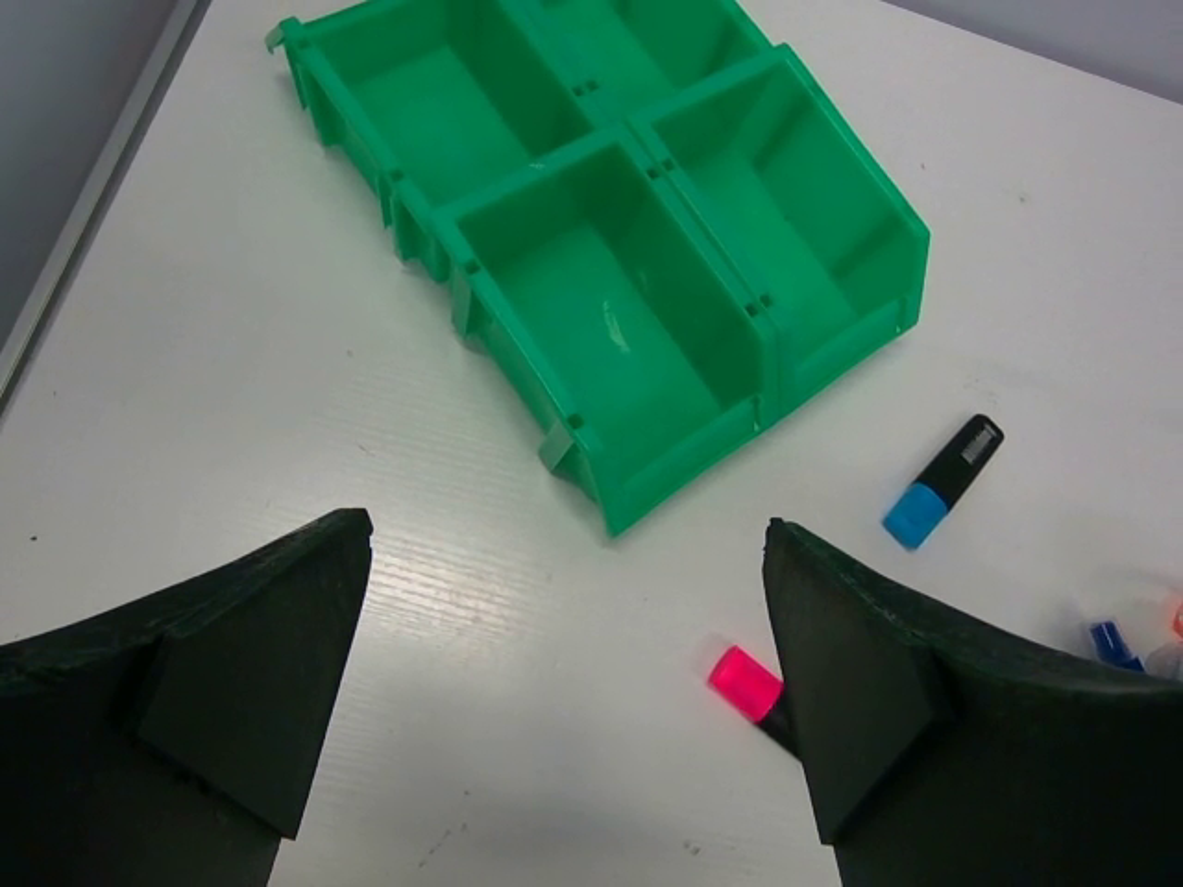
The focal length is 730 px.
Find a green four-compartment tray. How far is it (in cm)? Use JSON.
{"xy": [629, 139], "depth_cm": 37.8}
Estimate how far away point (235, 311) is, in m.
0.402
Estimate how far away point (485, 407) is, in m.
0.413
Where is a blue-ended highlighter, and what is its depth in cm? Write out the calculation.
Pixel: (939, 485)
Edges: (926, 466), (961, 494)
Apparent size = sqrt((961 - 926)^2 + (494 - 466)^2) = 45 px
Real size ≈ 2.6 cm
Depth = focal length * real size / apparent size = 730 * 2.6 / 45 = 42.2 cm
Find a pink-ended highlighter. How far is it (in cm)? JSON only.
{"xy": [743, 679], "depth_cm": 38.1}
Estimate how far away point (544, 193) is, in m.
0.380
